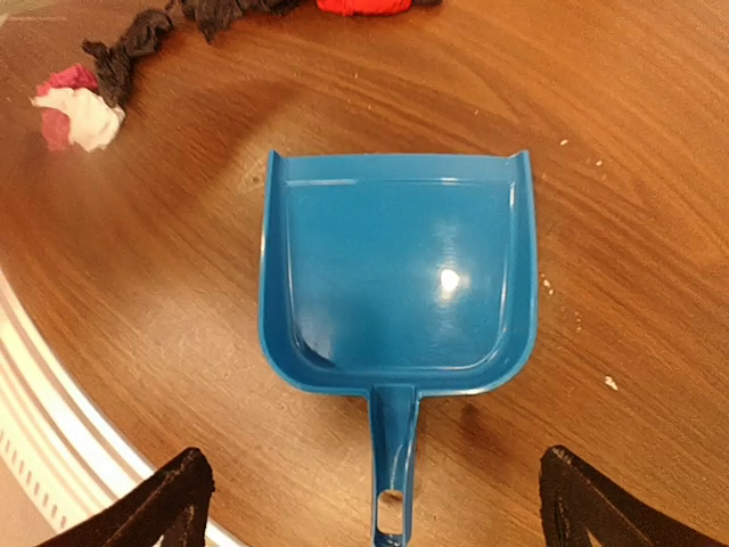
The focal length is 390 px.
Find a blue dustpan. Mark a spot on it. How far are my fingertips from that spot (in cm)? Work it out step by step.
Where the fingertips would meet: pixel (376, 478), depth ≈ 9.2 cm
Blue dustpan: pixel (399, 261), depth ≈ 17.6 cm
Forward = object depth - fingertip depth = 17.6 - 9.2 = 8.4 cm
Right of the fingertips ≈ 1.2 cm
Down from the fingertips ≈ -5.9 cm
Total distance = √(forward² + right² + down²) = √(8.4² + 1.2² + (-5.9)²) = 10.3 cm
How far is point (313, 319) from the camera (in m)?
0.18
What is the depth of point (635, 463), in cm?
15.1
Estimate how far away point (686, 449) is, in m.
0.15
